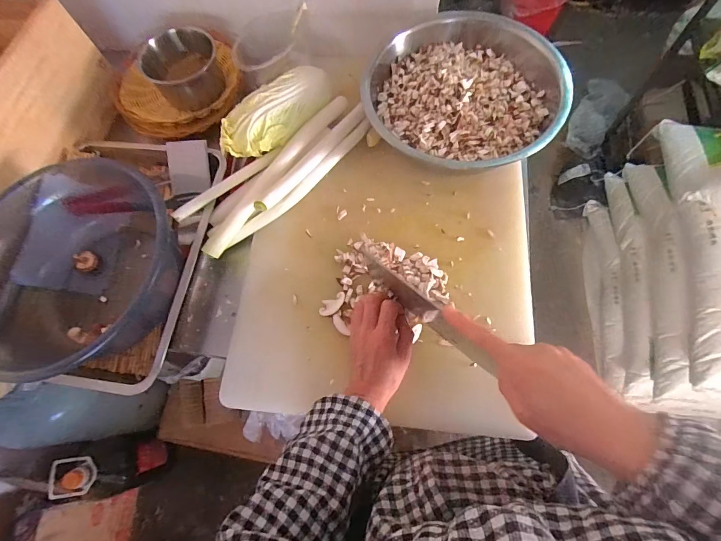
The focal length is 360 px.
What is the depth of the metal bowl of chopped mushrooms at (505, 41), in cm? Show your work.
Edges: (361, 89), (573, 89)
Physical span ≈ 34.0 cm
Span in pixels = 573 - 361 = 212 px
Depth = focal length · physical span / span in pixels = 360 · 34.0 / 212 = 57.7 cm
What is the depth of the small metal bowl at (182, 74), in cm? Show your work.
Edges: (139, 69), (221, 69)
Physical span ≈ 14.3 cm
Span in pixels = 221 - 139 = 82 px
Depth = focal length · physical span / span in pixels = 360 · 14.3 / 82 = 62.8 cm
